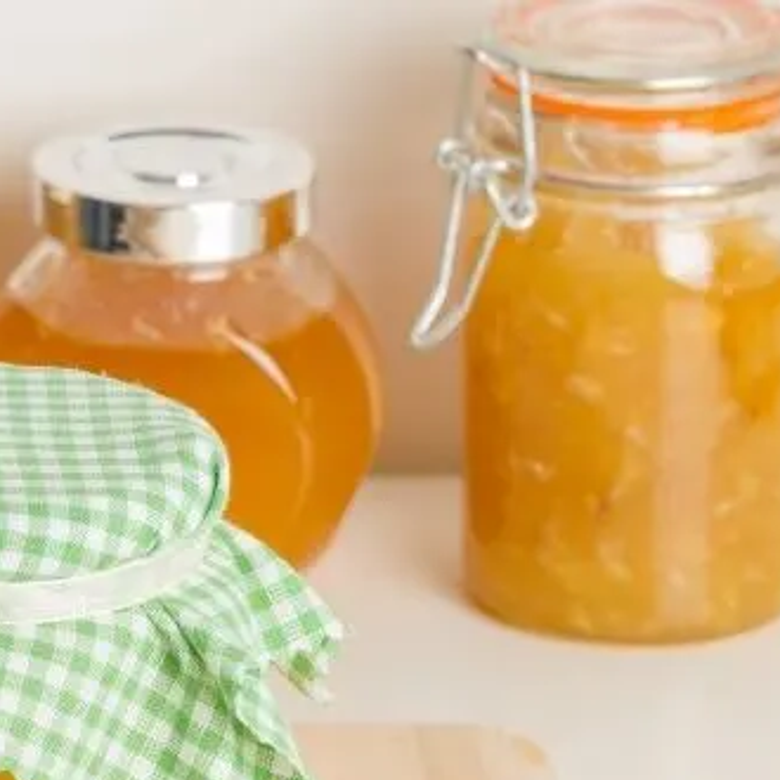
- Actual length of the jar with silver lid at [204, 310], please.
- About 0.095 m
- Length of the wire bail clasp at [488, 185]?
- About 0.059 m
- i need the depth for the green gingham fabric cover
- About 0.780 m
